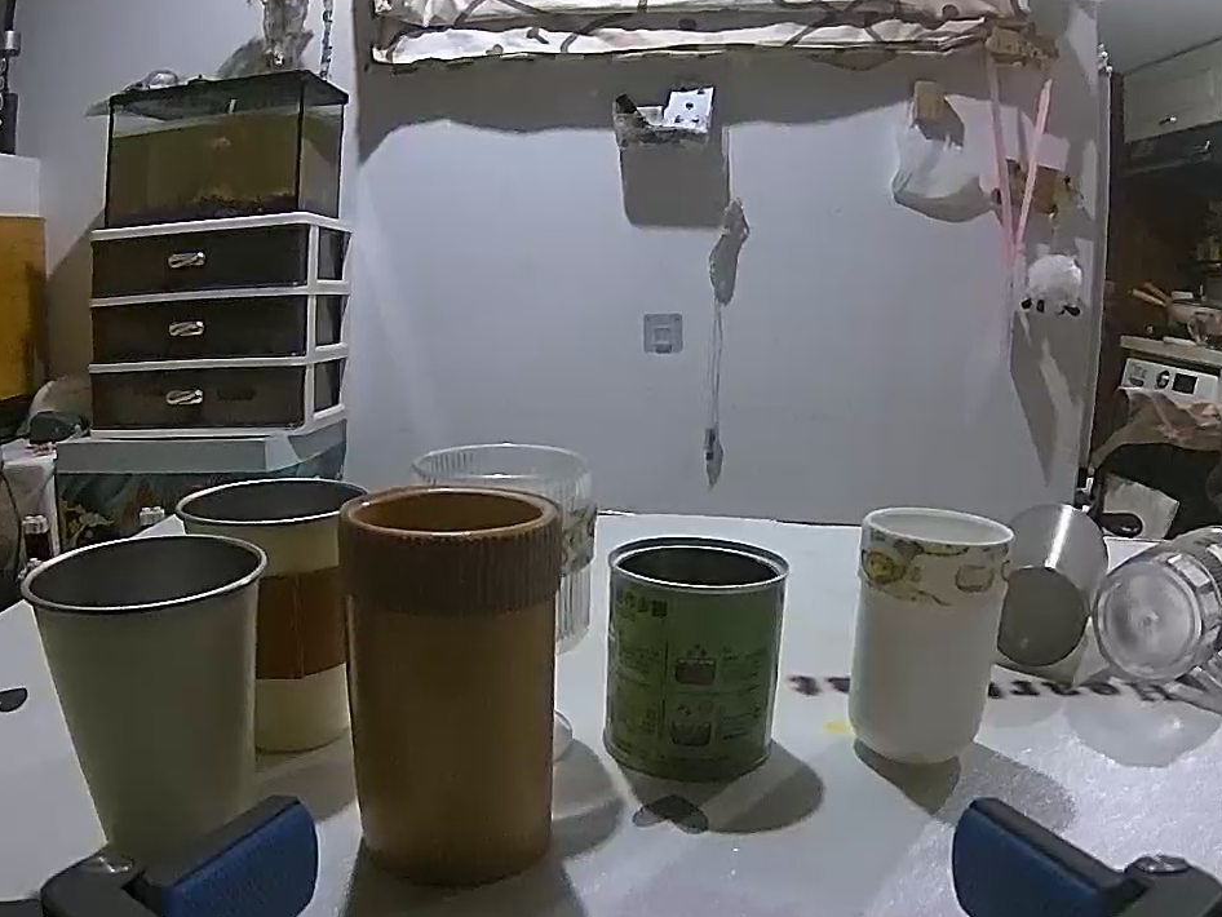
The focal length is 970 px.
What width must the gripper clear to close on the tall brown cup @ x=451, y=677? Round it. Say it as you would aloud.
Seven centimetres

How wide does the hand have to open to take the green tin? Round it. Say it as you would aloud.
Seven centimetres

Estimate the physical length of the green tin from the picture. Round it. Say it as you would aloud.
Eleven centimetres

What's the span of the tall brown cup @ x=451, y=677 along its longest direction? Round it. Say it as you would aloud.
Fourteen centimetres

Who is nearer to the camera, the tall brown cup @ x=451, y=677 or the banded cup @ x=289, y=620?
The tall brown cup

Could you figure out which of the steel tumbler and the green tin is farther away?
The green tin

